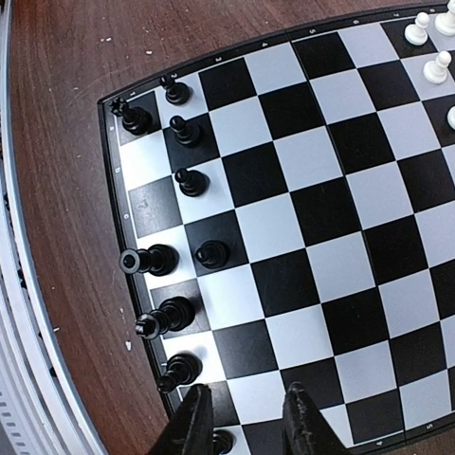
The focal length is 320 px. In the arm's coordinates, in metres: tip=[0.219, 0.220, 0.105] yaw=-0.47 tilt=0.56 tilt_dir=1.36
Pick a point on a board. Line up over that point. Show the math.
Board: at (357, 289)
Going straight down, the gripper lands at: (270, 341)
Error right in the image: about 0.049 m
Error up in the image: about 0.028 m
Image right, in the arm's axes = (cos(yaw), sin(yaw)) = (cos(-0.47), sin(-0.47)) = (0.892, -0.453)
Image up, in the arm's axes = (-sin(yaw), cos(yaw)) = (0.453, 0.892)
Move = error right * image right + error up * image up = 0.049 * (0.892, -0.453) + 0.028 * (0.453, 0.892) = (0.056, 0.003) m
New position = tip + move = (0.219, 0.220) + (0.056, 0.003) = (0.275, 0.223) m
Distance to move = sqrt(0.056^2 + 0.003^2) = 0.056 m
Lined up to begin with (within 0.02 m)? 0.056 >= 0.02, so no
